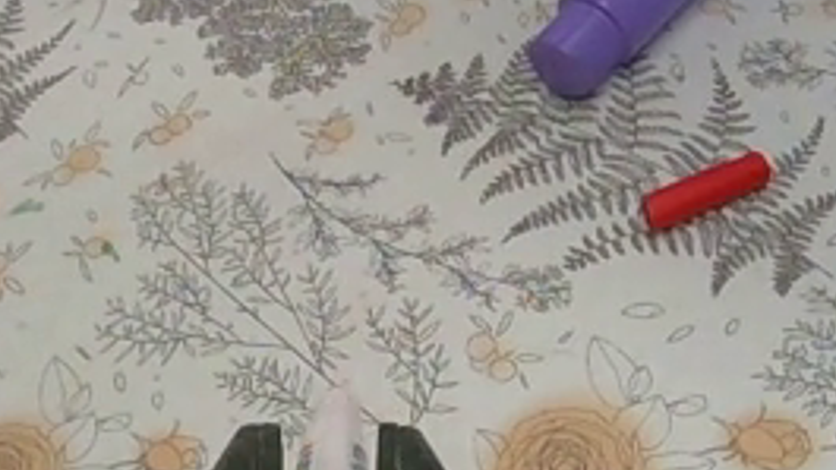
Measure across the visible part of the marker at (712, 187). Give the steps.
Physical size ≈ 4.2 cm
Edge pixels: (644, 217), (769, 164)
Apparent size = sqrt((769 - 644)^2 + (217 - 164)^2) = 136 px
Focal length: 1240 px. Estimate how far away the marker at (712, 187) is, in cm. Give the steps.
Depth = focal length * physical size / apparent size = 1240 * 4.2 / 136 = 38.3 cm
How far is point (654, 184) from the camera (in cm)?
39.6
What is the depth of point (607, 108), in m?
0.418
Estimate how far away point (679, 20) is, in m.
0.435
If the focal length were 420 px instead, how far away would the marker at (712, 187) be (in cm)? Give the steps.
Depth = focal length * physical size / apparent size = 420 * 4.2 / 136 = 13.0 cm
